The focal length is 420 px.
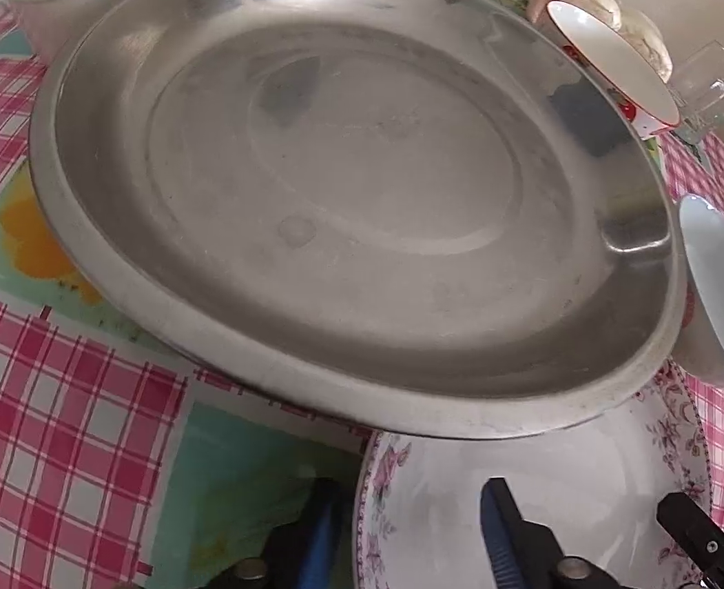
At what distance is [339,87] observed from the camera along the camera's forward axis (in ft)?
0.519

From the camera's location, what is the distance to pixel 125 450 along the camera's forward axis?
0.358ft

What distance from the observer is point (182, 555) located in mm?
101

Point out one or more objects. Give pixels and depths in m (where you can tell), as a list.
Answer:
- worktop (30, 432)
- steel pan (354, 183): 0.137 m

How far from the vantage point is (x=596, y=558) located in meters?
0.130

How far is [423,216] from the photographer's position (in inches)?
5.51

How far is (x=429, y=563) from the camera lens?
0.373 ft

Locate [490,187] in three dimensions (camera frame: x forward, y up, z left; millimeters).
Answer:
(157, 44, -49)

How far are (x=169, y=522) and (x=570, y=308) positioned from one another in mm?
149

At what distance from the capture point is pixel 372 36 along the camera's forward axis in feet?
0.602

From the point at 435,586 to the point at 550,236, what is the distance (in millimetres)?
139

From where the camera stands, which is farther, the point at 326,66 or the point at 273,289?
the point at 326,66

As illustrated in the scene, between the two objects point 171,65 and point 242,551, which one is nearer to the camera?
point 242,551

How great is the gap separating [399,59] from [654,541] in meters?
0.259

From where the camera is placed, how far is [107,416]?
0.367 feet

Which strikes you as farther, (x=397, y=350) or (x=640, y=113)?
(x=640, y=113)

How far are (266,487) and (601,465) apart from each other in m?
0.137

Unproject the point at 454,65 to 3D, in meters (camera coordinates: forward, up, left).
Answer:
(0.194, 0.122, -0.043)
